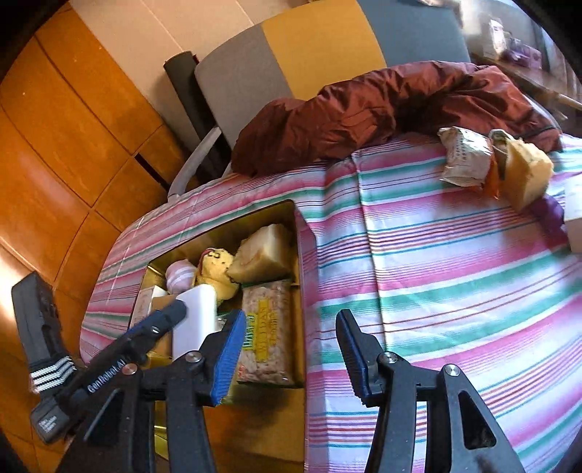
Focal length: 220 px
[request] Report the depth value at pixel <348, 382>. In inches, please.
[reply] Its depth is about 6.3 in.
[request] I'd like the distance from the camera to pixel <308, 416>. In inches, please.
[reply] 4.4 in, roughly.
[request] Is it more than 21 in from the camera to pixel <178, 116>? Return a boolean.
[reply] True
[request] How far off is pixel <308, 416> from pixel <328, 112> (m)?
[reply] It's about 0.327 m.
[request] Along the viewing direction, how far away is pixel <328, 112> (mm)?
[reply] Looks like 254 mm.
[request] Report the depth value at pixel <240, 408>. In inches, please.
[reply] 7.2 in or so.
